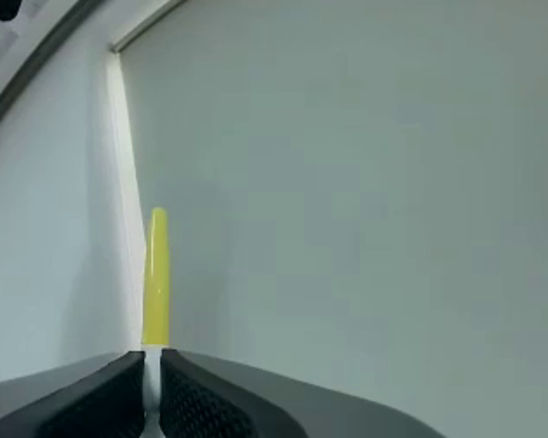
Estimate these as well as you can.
Query: Find the distance between the spot at pixel (131, 146) and the camera.
(1) 0.643 m
(2) 1.285 m
(3) 2.568 m
(4) 0.322 m
Result: 1
Query: What distance is the spot at pixel (115, 256) from the camera at?
(1) 0.457 m
(2) 0.294 m
Result: 1
Query: Compute the norm of the vector from the spot at pixel (221, 23) to the spot at pixel (131, 146).
(1) 4.975 m
(2) 2.294 m
(3) 1.058 m
(4) 0.488 m
Result: 4
Query: which is nearer, the spot at pixel (221, 23) or the spot at pixel (300, 68)
(1) the spot at pixel (300, 68)
(2) the spot at pixel (221, 23)
Result: 1
